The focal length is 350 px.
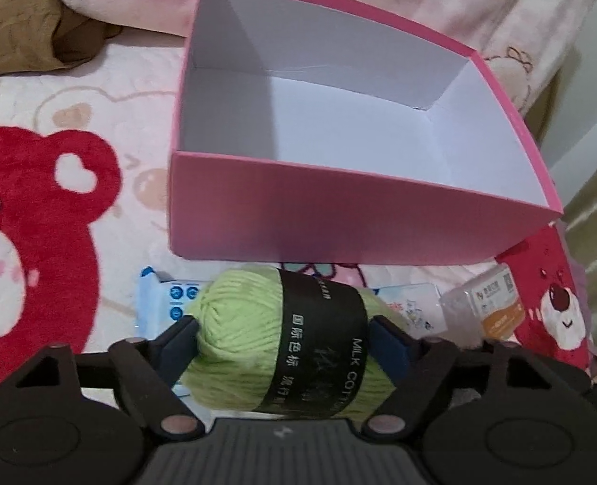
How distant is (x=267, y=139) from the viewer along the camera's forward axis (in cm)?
28.4

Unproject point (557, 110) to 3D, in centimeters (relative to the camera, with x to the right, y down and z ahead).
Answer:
(56.4, -28.4, 57.4)

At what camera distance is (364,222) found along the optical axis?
20.5cm

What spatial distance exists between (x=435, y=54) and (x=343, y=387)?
1.089 feet

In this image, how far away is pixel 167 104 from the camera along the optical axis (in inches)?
10.92

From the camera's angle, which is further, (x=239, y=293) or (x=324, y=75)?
(x=324, y=75)

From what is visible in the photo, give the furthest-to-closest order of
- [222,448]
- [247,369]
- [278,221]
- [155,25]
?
[155,25] → [278,221] → [247,369] → [222,448]

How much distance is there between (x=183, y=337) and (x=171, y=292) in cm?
7.5

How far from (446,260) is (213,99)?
0.795 ft

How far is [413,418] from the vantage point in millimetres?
65

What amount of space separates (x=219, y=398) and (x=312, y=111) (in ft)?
0.88

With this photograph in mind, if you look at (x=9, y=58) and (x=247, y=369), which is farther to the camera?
(x=9, y=58)

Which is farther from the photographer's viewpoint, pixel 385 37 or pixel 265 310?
pixel 385 37

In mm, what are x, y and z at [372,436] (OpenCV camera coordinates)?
(15, 38, 62)

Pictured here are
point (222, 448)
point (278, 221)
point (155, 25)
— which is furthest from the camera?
point (155, 25)

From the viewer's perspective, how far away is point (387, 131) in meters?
0.34

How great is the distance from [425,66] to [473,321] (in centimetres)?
25.9

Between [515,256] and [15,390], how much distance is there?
1.343 feet

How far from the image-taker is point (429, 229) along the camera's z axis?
0.730ft

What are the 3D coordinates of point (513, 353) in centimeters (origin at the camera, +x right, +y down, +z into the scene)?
(6.2, 3.1, 8.4)

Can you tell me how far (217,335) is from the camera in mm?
132

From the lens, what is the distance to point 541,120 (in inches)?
22.75

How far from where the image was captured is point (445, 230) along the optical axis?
0.23 meters
